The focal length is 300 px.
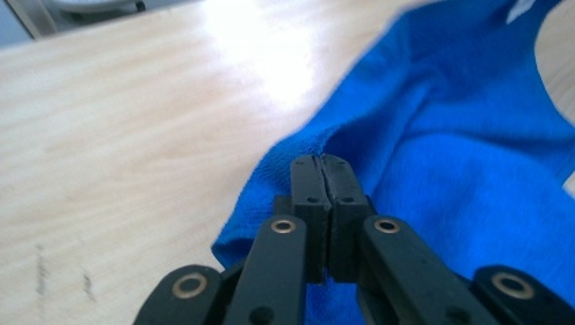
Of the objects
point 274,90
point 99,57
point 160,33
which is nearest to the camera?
point 274,90

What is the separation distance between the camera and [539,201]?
16.3cm

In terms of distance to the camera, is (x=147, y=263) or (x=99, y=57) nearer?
(x=147, y=263)

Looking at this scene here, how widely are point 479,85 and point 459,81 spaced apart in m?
0.015

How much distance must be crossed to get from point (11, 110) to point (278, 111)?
0.219 m

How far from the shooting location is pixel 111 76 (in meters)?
0.269

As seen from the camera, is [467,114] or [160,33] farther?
[160,33]

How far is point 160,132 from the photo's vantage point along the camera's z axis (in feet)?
0.730

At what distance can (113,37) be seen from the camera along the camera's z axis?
31.5 centimetres

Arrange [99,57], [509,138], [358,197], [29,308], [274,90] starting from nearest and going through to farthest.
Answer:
1. [358,197]
2. [29,308]
3. [509,138]
4. [274,90]
5. [99,57]

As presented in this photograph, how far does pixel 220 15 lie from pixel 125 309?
1.044ft

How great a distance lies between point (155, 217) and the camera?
177 mm

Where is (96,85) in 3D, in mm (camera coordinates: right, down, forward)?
(-170, -68, 259)

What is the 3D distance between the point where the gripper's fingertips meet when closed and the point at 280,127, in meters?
0.117

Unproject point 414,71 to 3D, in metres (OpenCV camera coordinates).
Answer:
(0.091, -0.066, 0.211)

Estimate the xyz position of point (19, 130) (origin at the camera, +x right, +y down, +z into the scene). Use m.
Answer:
(-0.206, -0.025, 0.224)

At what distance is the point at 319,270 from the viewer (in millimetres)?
77

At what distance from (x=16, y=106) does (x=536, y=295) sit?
1.108ft

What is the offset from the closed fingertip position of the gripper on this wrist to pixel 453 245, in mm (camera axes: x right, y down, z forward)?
(74, 34, 34)

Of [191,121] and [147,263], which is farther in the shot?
[191,121]

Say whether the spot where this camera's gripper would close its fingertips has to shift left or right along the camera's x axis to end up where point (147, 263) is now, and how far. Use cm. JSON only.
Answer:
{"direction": "left", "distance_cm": 8.6}

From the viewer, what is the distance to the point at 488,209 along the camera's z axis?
16.2 cm

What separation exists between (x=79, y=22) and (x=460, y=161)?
6.414ft

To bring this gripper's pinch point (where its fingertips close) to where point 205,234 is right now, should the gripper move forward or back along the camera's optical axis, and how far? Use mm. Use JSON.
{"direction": "forward", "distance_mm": 56}

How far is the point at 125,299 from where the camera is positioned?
14.7 centimetres

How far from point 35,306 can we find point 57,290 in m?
0.010

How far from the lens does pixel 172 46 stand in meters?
0.302
